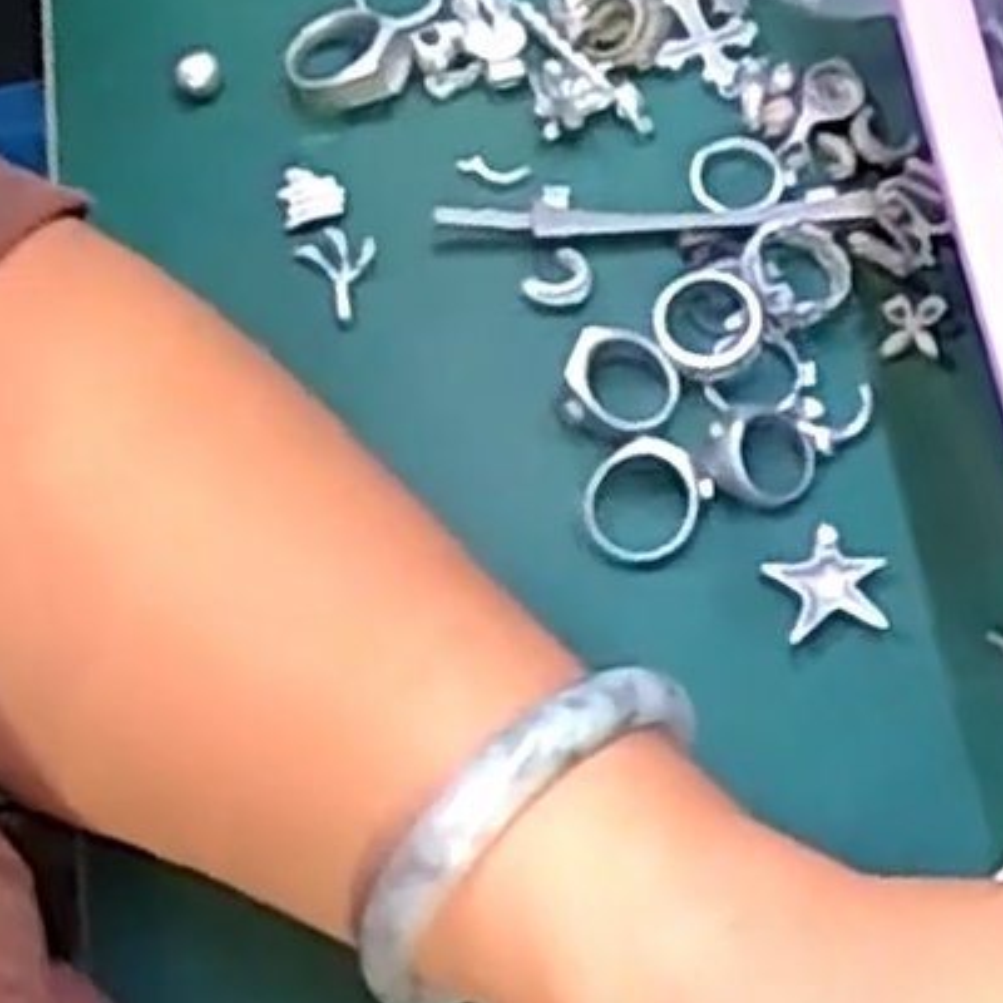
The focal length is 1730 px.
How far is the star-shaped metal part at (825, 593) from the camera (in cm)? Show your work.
Opposite edges: (760, 567), (885, 567)
Actual span ≈ 2.5 cm
Span in pixels = 885 - 760 = 125 px
Distance from the camera = focal length · actual span / span in pixels = 1730 · 2.5 / 125 = 34.6 cm
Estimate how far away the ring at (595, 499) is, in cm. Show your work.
Opposite edges: (645, 434), (645, 568)
Actual span ≈ 2.7 cm
Span in pixels = 568 - 434 = 134 px
Distance from the camera = focal length · actual span / span in pixels = 1730 · 2.7 / 134 = 34.9 cm
